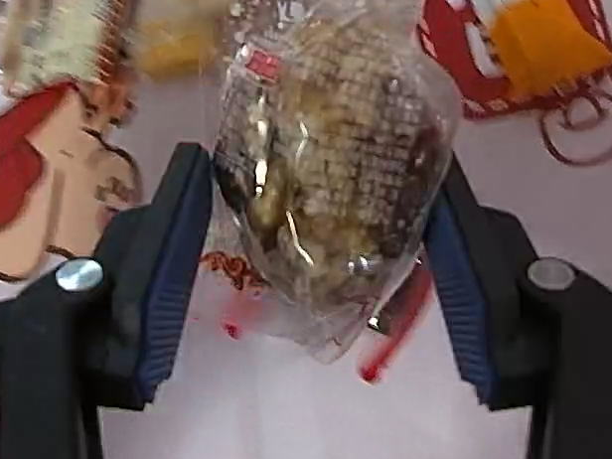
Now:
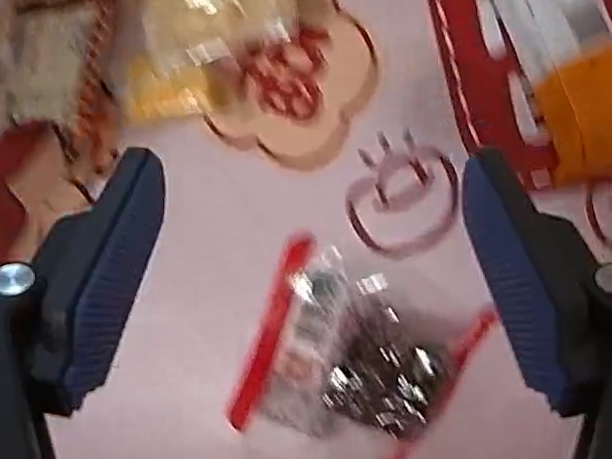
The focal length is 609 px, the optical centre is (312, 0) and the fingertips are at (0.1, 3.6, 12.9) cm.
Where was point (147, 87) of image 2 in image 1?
[161, 49]
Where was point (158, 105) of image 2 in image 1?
[170, 63]
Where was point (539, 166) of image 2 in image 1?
[496, 96]
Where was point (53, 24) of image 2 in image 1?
out of view
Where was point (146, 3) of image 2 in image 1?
out of view
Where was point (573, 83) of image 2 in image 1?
[520, 22]
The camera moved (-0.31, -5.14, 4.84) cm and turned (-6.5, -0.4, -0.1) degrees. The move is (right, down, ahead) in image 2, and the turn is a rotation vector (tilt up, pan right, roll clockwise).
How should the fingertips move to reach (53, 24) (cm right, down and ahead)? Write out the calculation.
In image 1: out of view, so can't triangulate
Depth ≈ 29.1 cm
Right of the camera ≈ -13.3 cm
Down from the camera ≈ 1.2 cm
From the fingertips = (right, down, depth) - fingertips = (-13.3, 1.2, 29.1) - (0.1, 3.6, 12.9) = (-13.4, -2.4, 16.2) cm
Would closing now pinch that exact spot? no
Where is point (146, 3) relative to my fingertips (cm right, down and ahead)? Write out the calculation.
In image 1: out of view, so can't triangulate
Depth ≈ 25.9 cm
Right of the camera ≈ -7.3 cm
Down from the camera ≈ 0.1 cm
From the fingertips = (right, down, depth) - fingertips = (-7.3, 0.1, 25.9) - (0.1, 3.6, 12.9) = (-7.4, -3.5, 13.0) cm
Would closing now pinch that exact spot? no
